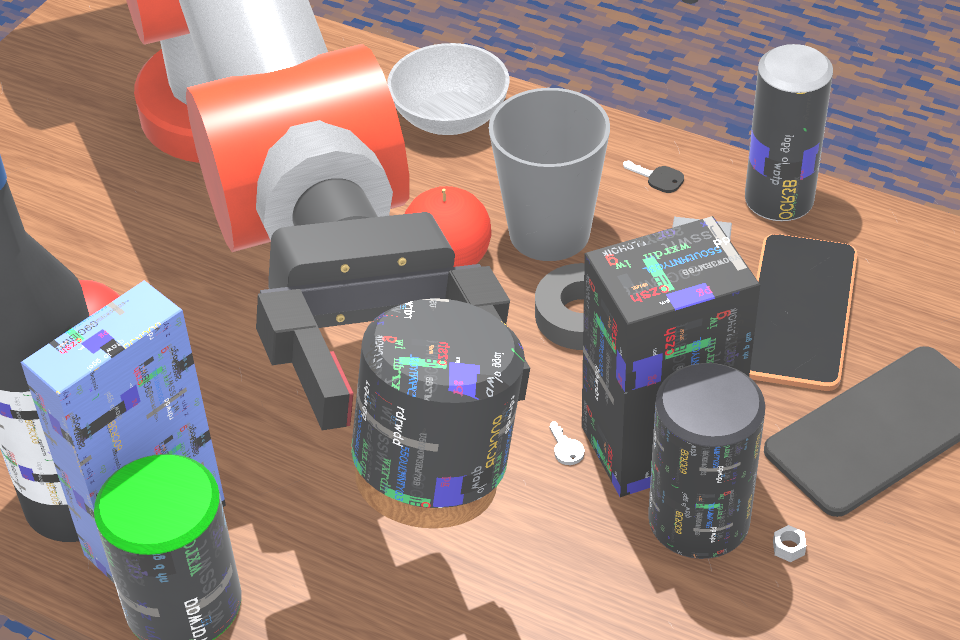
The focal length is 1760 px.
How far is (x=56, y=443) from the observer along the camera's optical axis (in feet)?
3.44

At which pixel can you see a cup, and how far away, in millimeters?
(549, 192), 1257 millimeters

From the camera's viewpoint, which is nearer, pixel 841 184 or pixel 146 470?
pixel 146 470

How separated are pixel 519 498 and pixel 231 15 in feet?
1.20

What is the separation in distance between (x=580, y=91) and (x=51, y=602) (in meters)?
1.64

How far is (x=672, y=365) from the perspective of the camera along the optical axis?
3.566ft

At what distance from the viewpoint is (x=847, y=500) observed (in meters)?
1.15

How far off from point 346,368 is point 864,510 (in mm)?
372

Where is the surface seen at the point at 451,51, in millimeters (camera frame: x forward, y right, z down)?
(1449, -23, -221)

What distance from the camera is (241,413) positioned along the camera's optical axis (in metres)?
1.23

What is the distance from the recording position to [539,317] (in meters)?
1.26

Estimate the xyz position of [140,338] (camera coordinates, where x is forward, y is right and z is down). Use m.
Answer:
(1.020, -0.197, 0.011)

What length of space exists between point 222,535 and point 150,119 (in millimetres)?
463

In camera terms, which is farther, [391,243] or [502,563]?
[502,563]

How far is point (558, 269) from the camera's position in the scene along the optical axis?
4.224ft

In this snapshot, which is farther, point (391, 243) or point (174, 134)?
point (174, 134)

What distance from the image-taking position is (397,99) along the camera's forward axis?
1.42 m

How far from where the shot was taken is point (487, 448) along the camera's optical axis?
0.90 metres

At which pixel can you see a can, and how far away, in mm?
(787, 131), 1273 mm
